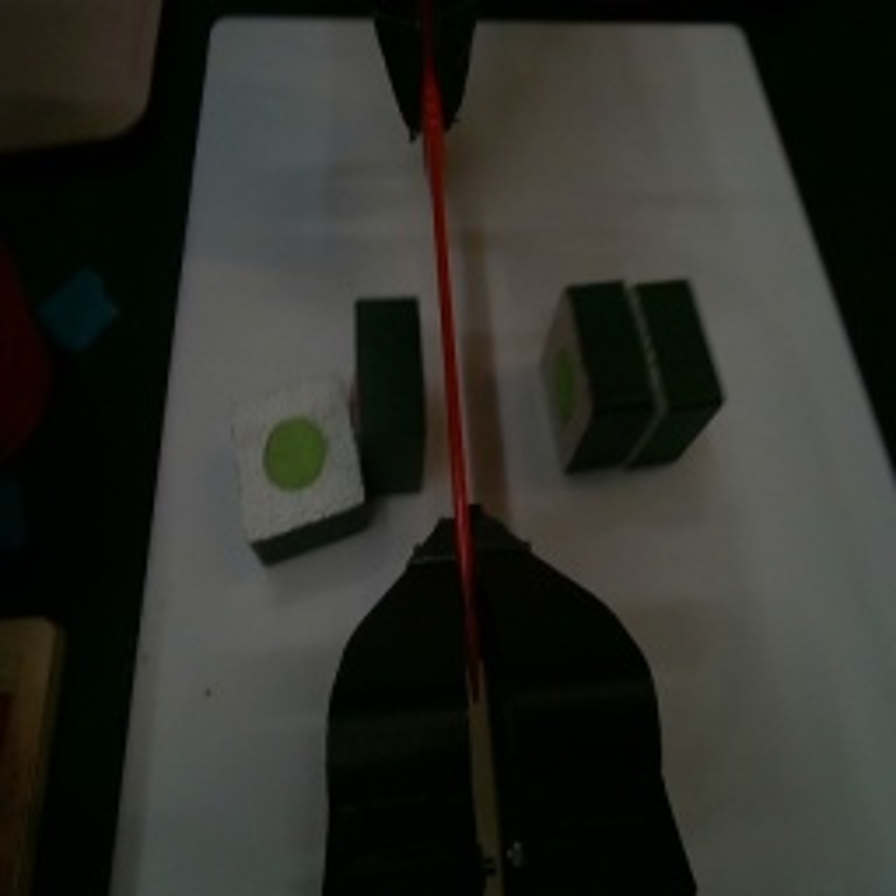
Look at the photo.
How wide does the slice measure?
0.7 in.
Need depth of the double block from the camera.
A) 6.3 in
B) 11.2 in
A) 6.3 in
